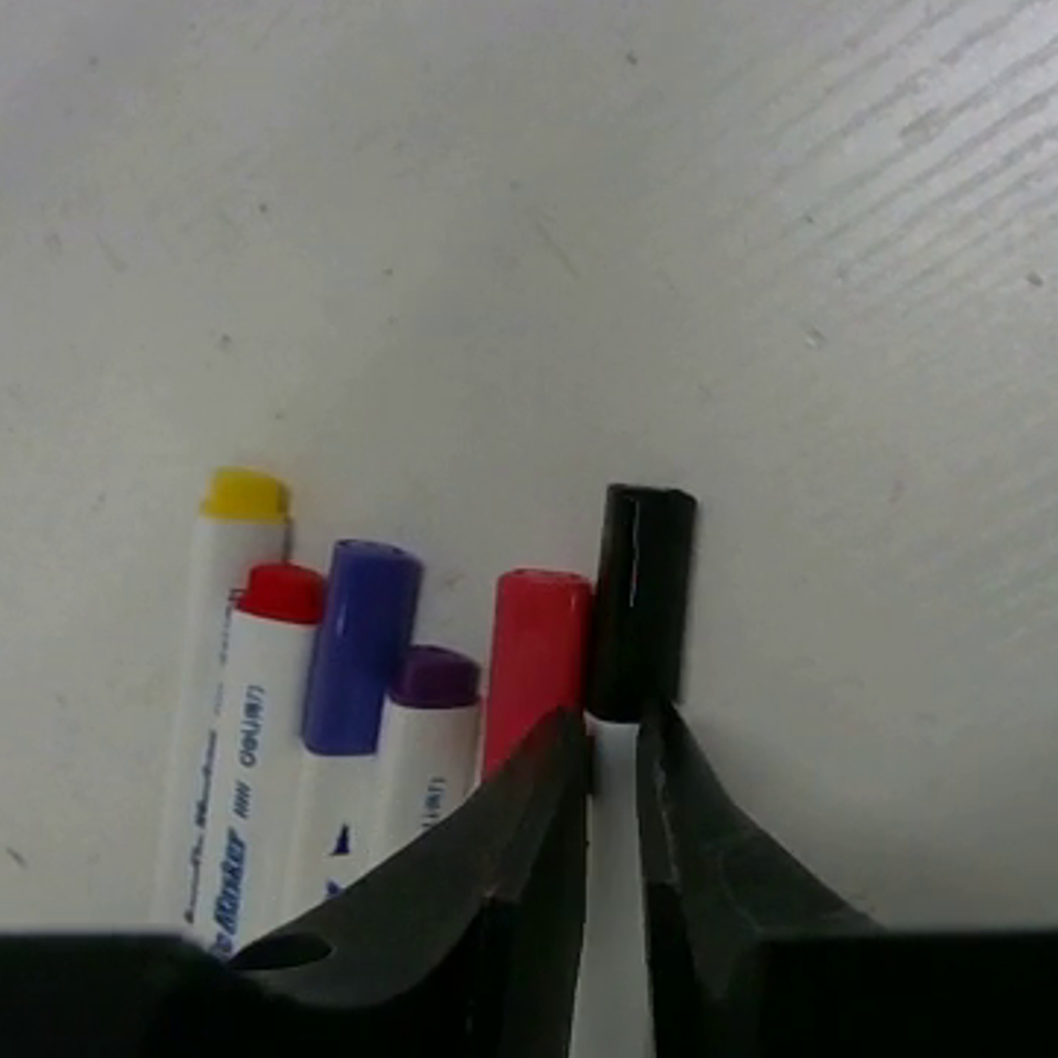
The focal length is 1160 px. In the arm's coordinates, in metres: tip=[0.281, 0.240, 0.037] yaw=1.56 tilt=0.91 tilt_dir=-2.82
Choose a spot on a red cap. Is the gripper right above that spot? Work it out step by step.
Red cap: pixel (543, 608)
Where the gripper would land: (630, 724)
Gap right in the picture ≈ -0.011 m
Gap up in the picture ≈ 0.015 m
Picture right, in the arm's axes = (cos(yaw), sin(yaw)) = (cos(1.56), sin(1.56)) = (0.011, 1.000)
Picture up, in the arm's axes = (-sin(yaw), cos(yaw)) = (-1.000, 0.011)
Move = gap right · picture right + gap up · picture up = -0.011 · (0.011, 1.000) + 0.015 · (-1.000, 0.011) = (-0.015, -0.011) m
Target = tip + move = (0.281, 0.240) + (-0.015, -0.011) = (0.266, 0.229) m
Length of the move = √((-0.015)² + (-0.011)²) = 0.019 m
Lined up (within 0.02 m)? 0.019 < 0.02, so yes
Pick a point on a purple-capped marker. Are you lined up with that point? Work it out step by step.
Purple-capped marker: pixel (432, 719)
Where the gripper would land: (630, 724)
Gap right in the picture ≈ -0.029 m
Gap up in the picture ≈ 0.000 m
Picture right, in the arm's axes = (cos(yaw), sin(yaw)) = (cos(1.56), sin(1.56)) = (0.011, 1.000)
Picture up, in the arm's axes = (-sin(yaw), cos(yaw)) = (-1.000, 0.011)
Move = gap right · picture right + gap up · picture up = -0.029 · (0.011, 1.000) + 0.000 · (-1.000, 0.011) = (0.000, -0.029) m
Target = tip + move = (0.281, 0.240) + (0.000, -0.029) = (0.281, 0.211) m
Length of the move = √(0.000² + (-0.029)²) = 0.029 m
Lined up (within 0.02 m)? 0.029 ≥ 0.02, so no
